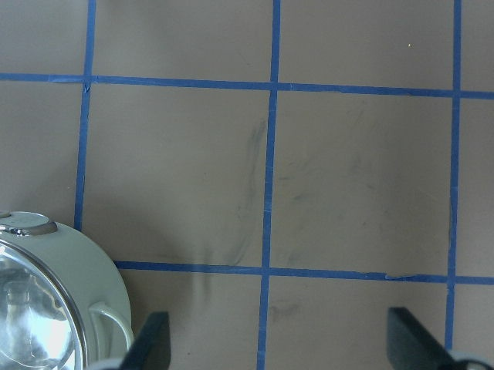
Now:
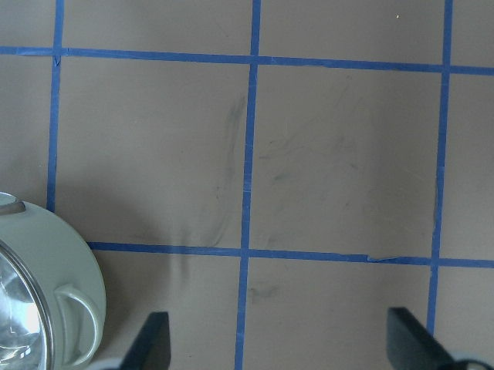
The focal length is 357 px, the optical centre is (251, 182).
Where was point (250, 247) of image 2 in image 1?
[271, 266]
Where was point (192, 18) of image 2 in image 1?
[215, 47]
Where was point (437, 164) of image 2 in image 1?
[450, 184]
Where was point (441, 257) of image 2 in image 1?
[457, 274]
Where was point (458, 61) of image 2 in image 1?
[468, 86]
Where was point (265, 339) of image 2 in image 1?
[286, 357]
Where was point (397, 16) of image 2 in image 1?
[409, 45]
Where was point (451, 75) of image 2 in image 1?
[461, 99]
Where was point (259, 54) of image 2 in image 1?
[279, 81]
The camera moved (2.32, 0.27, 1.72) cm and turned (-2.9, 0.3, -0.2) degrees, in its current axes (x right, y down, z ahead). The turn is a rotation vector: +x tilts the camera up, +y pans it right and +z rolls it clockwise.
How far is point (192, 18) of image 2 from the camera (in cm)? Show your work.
Same point in image 1: (215, 47)
Lens distortion: small
With the camera's turn undone = (215, 47) rotated by (2.9, -0.3, 0.2) degrees = (213, 26)
Parallax in x = 213 − 192 = 21 px
Pixels from centre = 213 − 251 = -38 px
Depth = (focal length × move right − pixels from centre × move ahead) ÷ parallax = (357 × 2.32 − (-38) × 1.72) ÷ 21 = (828.24 − (-65.36)) ÷ 21 = 893.6 ÷ 21 = 42.6 cm
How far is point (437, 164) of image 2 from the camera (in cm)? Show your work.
Same point in image 1: (450, 184)
Lens distortion: small
With the camera's turn undone = (450, 184) rotated by (2.9, -0.3, 0.2) degrees = (448, 167)
Parallax in x = 448 − 437 = 11 px
Pixels from centre = 448 − 251 = 197 px
Depth = (focal length × move right − pixels from centre × move ahead) ÷ parallax = (357 × 2.32 − 197 × 1.72) ÷ 11 = (828.24 − 338.84) ÷ 11 = 489.4 ÷ 11 = 44.5 cm
